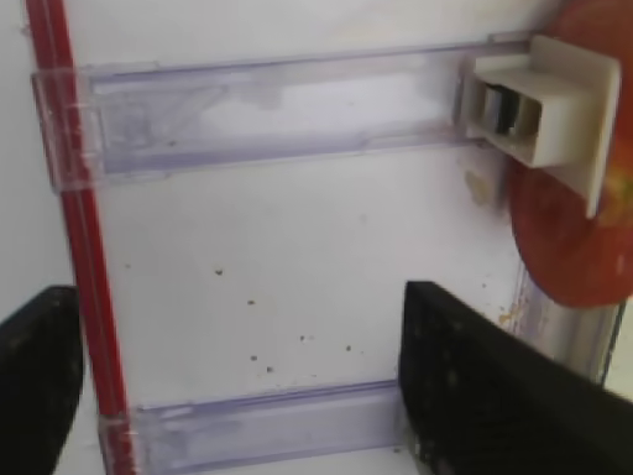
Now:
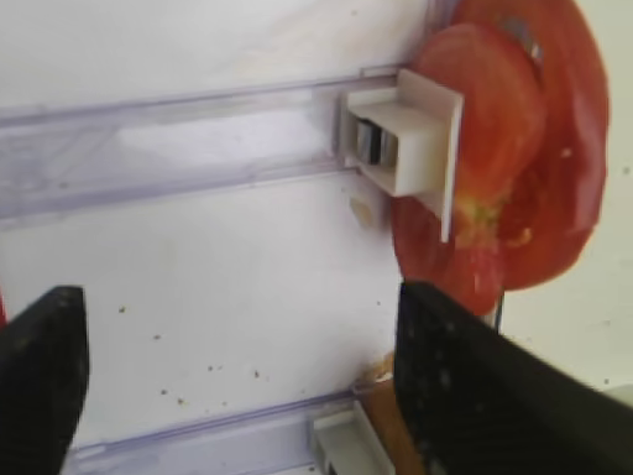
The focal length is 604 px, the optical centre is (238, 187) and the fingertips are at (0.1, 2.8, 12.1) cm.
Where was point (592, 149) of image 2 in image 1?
out of view
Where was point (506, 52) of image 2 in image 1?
out of view
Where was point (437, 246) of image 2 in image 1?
[570, 225]
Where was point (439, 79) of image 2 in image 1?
[584, 44]
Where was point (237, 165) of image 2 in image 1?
[350, 131]
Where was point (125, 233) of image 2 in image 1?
[228, 194]
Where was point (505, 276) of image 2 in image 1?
out of view
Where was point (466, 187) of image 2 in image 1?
[616, 159]
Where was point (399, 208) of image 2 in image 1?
[523, 184]
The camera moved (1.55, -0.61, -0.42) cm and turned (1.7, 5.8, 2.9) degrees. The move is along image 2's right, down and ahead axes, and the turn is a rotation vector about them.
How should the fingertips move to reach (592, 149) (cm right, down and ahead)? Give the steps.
In image 1: out of view, so can't triangulate
Depth by eye ≈ 15.4 cm
Right of the camera = (x − centre x) × depth ÷ focal length = (592 − 238) × 15.4 ÷ 604 = 9.0 cm
Down from the camera = (y − centre y) × depth ÷ focal length = (149 − 187) × 15.4 ÷ 604 = -1.0 cm
From the fingertips = (right, down, depth) − fingertips = (9.0, -1.0, 15.4) − (0.1, 2.8, 12.1) = (8.9, -3.8, 3.3) cm
Is that point where the fingertips would close? no
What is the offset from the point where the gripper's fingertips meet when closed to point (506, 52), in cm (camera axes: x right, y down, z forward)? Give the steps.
In image 1: out of view, so can't triangulate
Depth by eye ≈ 15.6 cm
Right of the camera = (x − centre x) × depth ÷ focal length = (506 − 238) × 15.6 ÷ 604 = 6.9 cm
Down from the camera = (y − centre y) × depth ÷ focal length = (52 − 187) × 15.6 ÷ 604 = -3.5 cm
From the fingertips = (right, down, depth) − fingertips = (6.9, -3.5, 15.6) − (0.1, 2.8, 12.1) = (6.8, -6.3, 3.5) cm
Is that point where the fingertips would close? no
